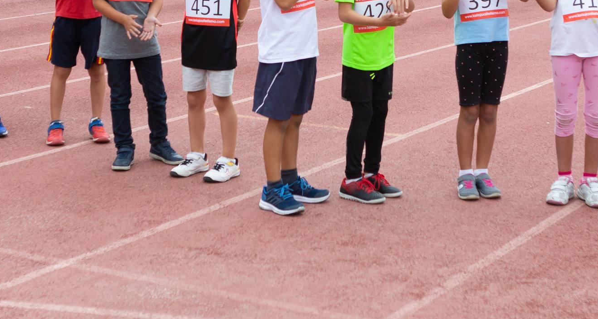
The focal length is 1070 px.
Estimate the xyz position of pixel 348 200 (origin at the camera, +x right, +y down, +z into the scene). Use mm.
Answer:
(287, 239, 6183)

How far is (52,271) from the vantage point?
16.7 feet

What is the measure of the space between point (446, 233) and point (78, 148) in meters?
2.96

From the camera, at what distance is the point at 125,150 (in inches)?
270

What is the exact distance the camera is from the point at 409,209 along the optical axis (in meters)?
6.00

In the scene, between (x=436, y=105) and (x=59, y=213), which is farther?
(x=436, y=105)

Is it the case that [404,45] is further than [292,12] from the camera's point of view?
Yes

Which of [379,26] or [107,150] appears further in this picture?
[107,150]

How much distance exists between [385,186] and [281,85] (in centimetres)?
91

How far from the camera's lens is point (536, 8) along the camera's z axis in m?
14.9

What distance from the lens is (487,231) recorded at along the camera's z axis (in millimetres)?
5636

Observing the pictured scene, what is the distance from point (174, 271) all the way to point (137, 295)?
32 centimetres

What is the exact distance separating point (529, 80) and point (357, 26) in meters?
4.38

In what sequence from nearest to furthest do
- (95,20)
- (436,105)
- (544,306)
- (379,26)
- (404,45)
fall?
(544,306), (379,26), (95,20), (436,105), (404,45)

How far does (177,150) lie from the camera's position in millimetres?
7343

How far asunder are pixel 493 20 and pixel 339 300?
2.09m

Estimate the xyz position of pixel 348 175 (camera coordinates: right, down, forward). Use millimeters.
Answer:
(290, 93, 6195)

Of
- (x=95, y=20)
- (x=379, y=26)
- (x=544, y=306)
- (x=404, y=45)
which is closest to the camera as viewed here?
(x=544, y=306)

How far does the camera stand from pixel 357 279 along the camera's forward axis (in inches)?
195

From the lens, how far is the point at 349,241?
5479 millimetres

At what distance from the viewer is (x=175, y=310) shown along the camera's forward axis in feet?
15.2

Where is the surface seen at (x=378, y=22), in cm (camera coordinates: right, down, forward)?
(43, -74, 573)

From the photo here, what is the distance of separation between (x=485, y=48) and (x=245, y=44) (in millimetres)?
6112
